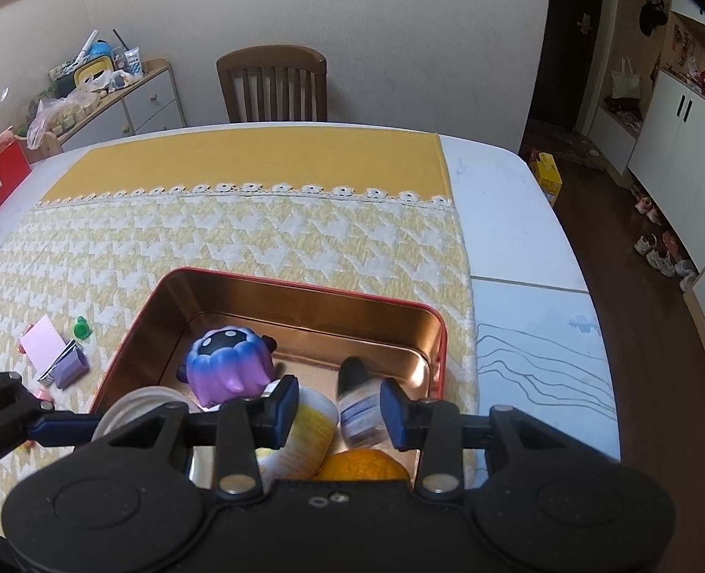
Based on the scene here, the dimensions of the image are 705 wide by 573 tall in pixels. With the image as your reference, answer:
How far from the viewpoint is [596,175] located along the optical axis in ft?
6.204

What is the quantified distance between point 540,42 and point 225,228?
113.5 cm

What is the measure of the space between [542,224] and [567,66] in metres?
2.706

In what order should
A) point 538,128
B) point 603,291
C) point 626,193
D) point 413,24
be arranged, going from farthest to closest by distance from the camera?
point 538,128 → point 626,193 → point 603,291 → point 413,24

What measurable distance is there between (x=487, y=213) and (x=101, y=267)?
422 millimetres

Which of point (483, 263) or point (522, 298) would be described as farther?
point (483, 263)

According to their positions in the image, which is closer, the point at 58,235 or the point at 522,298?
the point at 522,298

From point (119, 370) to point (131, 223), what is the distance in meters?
0.253

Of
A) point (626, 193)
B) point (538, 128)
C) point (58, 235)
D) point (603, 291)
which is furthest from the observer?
point (538, 128)

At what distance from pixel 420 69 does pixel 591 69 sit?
2.142 meters

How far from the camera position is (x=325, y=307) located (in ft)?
0.687

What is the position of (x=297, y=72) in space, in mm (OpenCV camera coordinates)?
(-165, -670, 918)

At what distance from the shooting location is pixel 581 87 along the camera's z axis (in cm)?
197.5

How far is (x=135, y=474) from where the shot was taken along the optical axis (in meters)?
0.049

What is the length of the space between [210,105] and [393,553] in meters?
1.392

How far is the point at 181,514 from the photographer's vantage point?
0.137 feet

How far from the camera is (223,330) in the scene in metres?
0.191

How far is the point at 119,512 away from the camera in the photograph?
0.038 m

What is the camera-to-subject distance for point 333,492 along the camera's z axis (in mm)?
54

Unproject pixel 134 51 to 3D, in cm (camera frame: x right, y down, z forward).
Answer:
(-70.7, -79.7, 76.8)

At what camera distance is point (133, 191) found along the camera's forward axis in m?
0.390

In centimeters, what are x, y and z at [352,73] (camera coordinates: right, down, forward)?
(0.5, -70.8, 98.8)

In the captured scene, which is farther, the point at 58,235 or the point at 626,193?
the point at 626,193
